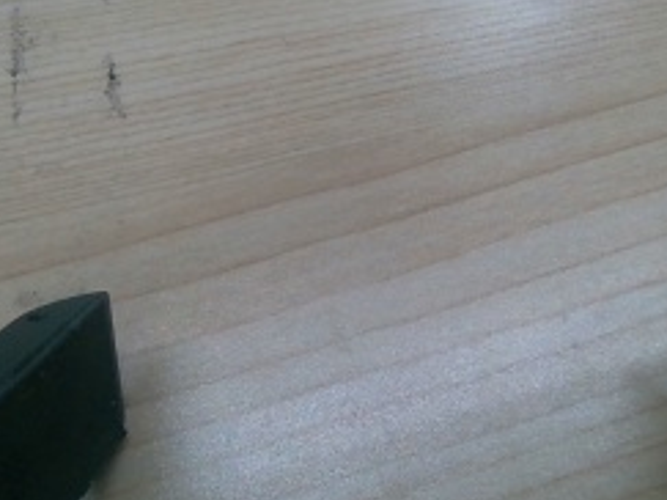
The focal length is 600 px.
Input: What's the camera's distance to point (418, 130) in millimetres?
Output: It's about 126 millimetres away.
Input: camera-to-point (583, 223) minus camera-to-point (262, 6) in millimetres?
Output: Close to -30 millimetres.
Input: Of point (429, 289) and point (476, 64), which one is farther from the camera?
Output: I'd go with point (476, 64).
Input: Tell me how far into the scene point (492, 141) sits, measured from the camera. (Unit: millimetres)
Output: It's about 124 millimetres away.
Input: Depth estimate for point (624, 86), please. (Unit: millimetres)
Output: Its depth is about 130 millimetres.
